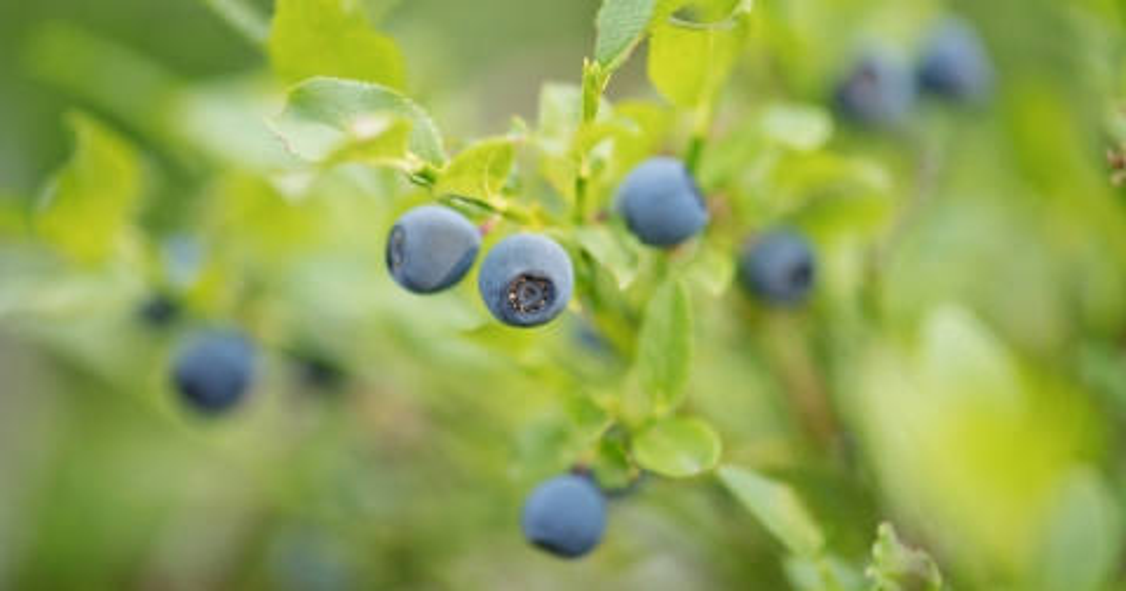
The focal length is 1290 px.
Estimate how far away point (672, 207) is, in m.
0.13
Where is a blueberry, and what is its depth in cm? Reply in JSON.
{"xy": [526, 280], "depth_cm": 11.7}
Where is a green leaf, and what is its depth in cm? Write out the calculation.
Position in the image: (348, 120)
Edge pixels: (268, 118), (439, 137)
Span in pixels = √((439 − 268)² + (137 − 118)²) = 172 px
Physical span ≈ 1.5 cm
Distance from the camera = focal length × physical span ÷ span in pixels = 1290 × 1.5 ÷ 172 = 11.2 cm
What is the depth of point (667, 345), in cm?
12.9
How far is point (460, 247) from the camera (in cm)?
12.1
